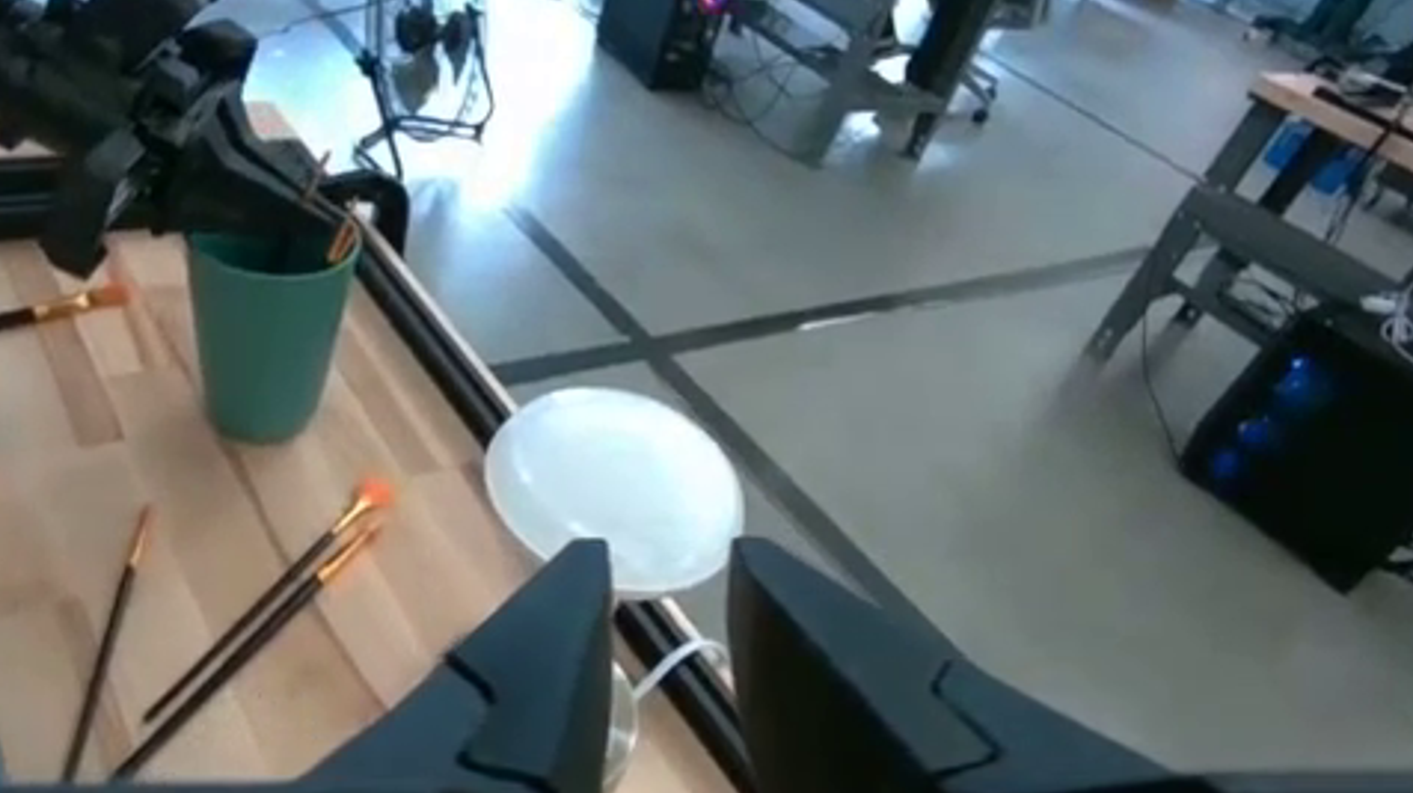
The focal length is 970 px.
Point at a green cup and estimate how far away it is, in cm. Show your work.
Position in the image: (265, 331)
Endpoints: (198, 342), (340, 327)
Size in pixels = √((340 − 198)² + (342 − 327)²) = 143 px
Actual size ≈ 7.1 cm
Distance = focal length × actual size / size in pixels = 970 × 7.1 / 143 = 48.2 cm
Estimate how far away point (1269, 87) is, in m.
2.299
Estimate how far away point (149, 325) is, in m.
0.593
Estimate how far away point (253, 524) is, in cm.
49.7
